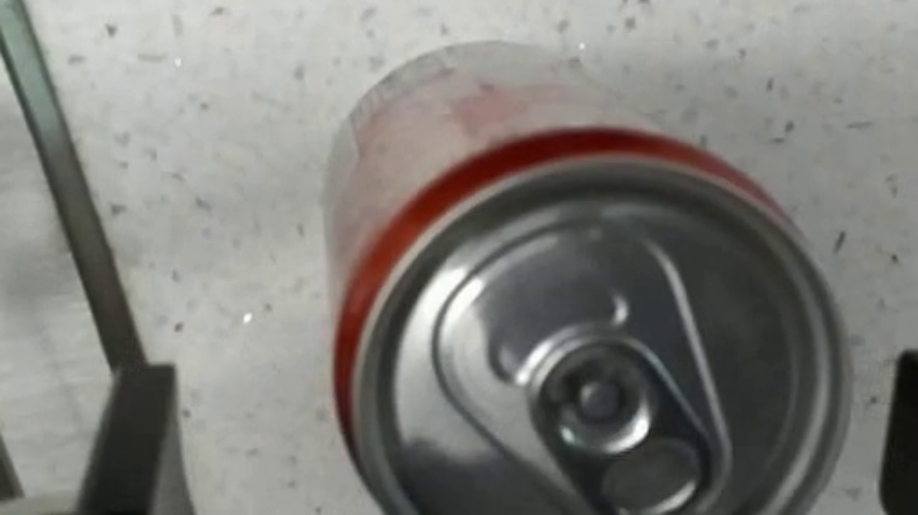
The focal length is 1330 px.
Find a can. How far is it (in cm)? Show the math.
Pixel: (590, 324)
Edges: (335, 341), (837, 313)
Apparent span = √((837 − 335)² + (341 − 313)²) = 503 px
Real span ≈ 5.3 cm
Depth = focal length × real span ÷ apparent span = 1330 × 5.3 ÷ 503 = 14.0 cm
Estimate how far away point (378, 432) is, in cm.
14.5
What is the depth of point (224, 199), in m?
0.24
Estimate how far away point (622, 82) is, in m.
0.24
